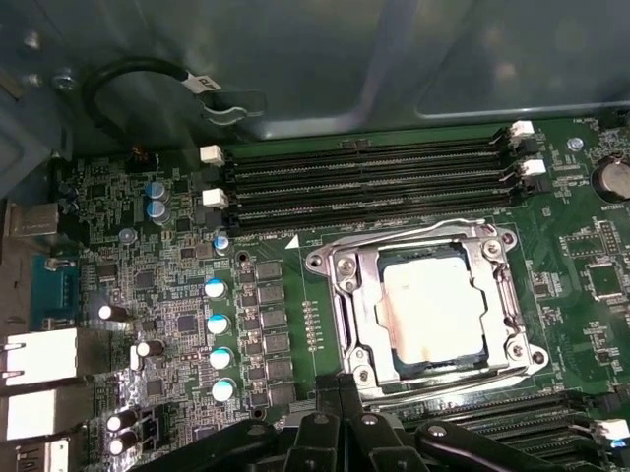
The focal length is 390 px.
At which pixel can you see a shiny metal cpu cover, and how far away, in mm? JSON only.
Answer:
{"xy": [346, 295], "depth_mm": 170}

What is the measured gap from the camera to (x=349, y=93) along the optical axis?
170mm

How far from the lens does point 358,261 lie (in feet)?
0.57

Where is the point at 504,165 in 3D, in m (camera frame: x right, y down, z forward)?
(0.094, -0.037, 0.191)

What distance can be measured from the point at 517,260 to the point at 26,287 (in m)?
0.21

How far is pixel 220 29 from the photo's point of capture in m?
0.13

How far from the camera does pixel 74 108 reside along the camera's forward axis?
14.3cm

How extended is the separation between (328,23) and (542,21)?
0.259ft

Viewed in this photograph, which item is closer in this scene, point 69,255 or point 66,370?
point 66,370

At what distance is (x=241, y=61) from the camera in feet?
0.47

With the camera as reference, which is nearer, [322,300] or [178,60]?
[178,60]

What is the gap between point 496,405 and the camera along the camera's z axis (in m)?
0.17

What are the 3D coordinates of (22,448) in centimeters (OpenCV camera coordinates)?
(-10.1, 7.2, 13.4)

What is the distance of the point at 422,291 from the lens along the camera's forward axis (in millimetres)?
170

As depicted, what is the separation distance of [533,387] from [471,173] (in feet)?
0.34

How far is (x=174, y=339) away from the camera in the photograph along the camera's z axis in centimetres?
16.4

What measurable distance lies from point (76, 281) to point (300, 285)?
96 mm

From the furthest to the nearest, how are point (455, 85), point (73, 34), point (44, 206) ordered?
1. point (455, 85)
2. point (44, 206)
3. point (73, 34)
